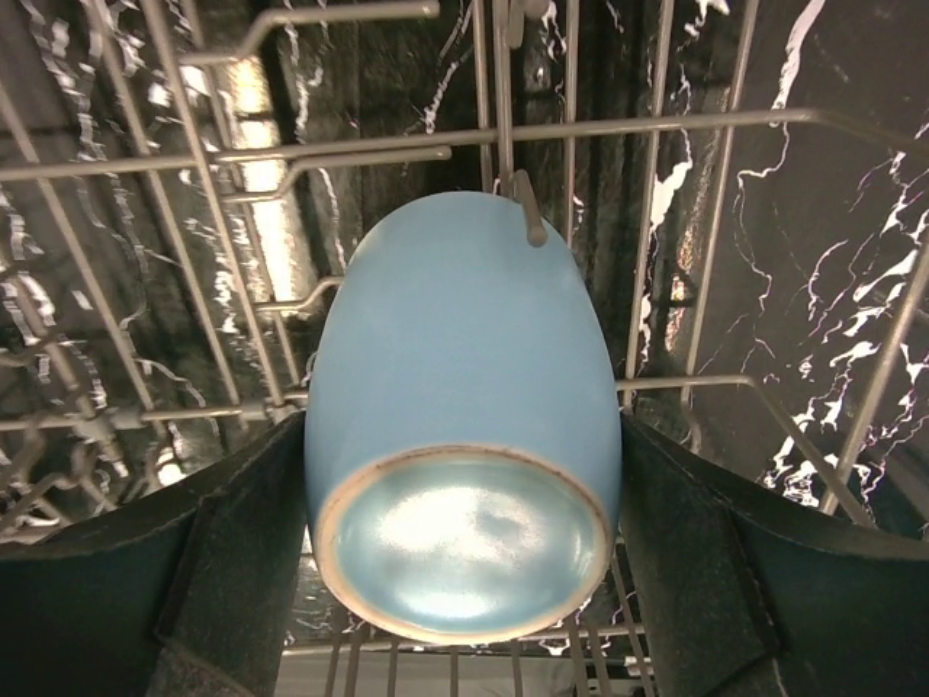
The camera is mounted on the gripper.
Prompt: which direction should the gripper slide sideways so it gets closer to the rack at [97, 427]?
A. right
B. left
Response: B. left

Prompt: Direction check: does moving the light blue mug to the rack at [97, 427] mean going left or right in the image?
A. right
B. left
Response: B. left

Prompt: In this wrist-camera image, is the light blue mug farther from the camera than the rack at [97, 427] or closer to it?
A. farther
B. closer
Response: B. closer

